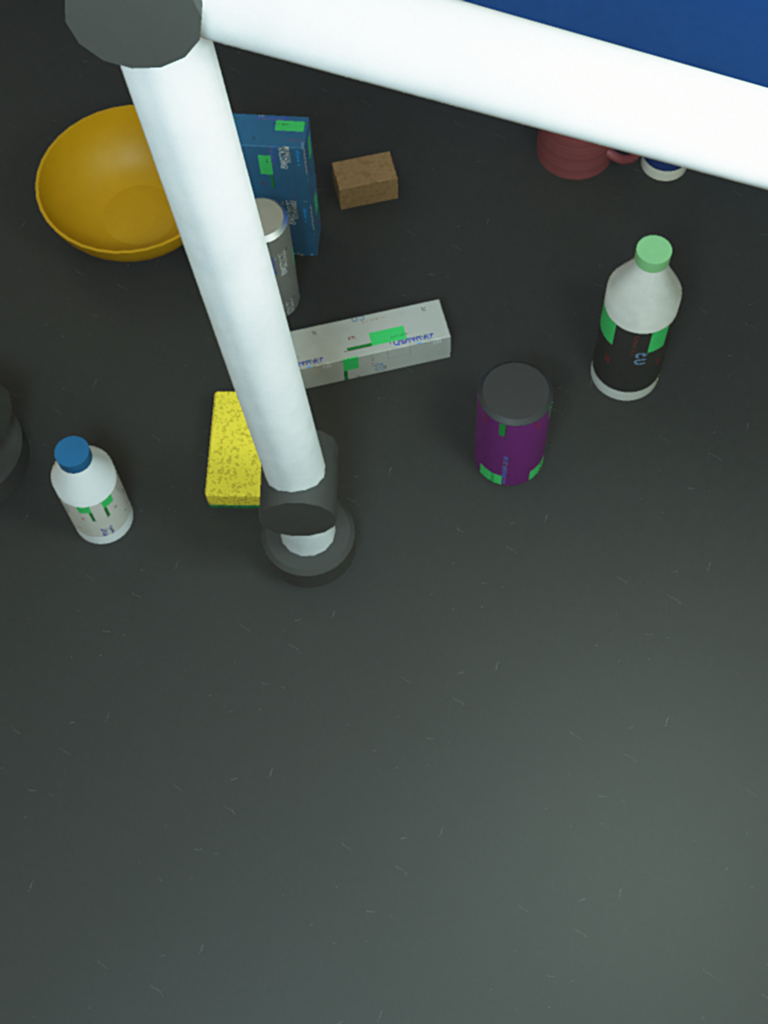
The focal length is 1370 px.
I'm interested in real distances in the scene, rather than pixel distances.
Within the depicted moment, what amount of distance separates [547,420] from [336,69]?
574 mm

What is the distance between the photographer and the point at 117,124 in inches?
56.87

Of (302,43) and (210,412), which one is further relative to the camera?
(210,412)

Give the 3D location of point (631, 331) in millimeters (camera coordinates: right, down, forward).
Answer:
(222, -162, 1230)

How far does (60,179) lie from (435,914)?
83.1 centimetres

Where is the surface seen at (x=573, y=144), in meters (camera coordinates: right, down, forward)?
(0.194, -0.376, 1.406)

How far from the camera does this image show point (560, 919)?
44.19 inches

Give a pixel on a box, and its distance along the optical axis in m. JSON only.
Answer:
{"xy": [371, 343], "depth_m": 1.327}

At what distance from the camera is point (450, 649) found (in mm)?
1228

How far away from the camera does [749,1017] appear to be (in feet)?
3.561

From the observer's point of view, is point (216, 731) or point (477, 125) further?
point (477, 125)

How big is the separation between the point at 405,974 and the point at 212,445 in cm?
50.7

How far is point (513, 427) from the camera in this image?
1.193m

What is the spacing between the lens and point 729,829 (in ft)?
3.775

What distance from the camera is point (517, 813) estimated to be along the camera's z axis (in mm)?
1162

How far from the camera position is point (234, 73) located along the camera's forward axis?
1533mm

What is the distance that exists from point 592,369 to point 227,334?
0.525m
